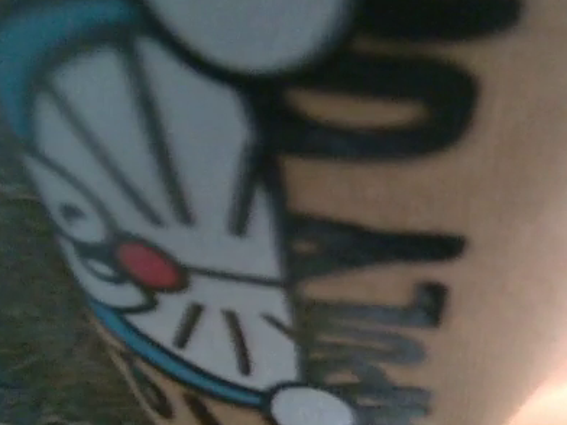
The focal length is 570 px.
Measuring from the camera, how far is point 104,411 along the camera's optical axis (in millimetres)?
74

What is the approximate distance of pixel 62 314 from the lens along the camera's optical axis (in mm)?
62

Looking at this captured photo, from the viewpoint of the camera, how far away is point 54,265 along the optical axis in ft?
0.19

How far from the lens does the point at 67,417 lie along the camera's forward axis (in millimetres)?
71

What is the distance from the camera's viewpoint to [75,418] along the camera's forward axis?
0.07 meters

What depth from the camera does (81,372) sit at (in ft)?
0.22

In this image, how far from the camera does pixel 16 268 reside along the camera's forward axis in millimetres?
57

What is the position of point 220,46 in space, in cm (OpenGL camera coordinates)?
(-0.5, 1.3, -4.5)

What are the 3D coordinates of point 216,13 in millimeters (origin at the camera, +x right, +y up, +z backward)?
(-5, 15, -44)

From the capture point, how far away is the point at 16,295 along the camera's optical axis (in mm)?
59

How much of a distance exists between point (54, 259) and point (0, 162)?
0.038ft

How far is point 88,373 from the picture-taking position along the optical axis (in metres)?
0.07

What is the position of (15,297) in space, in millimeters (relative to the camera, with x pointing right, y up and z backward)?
(-26, -8, -59)
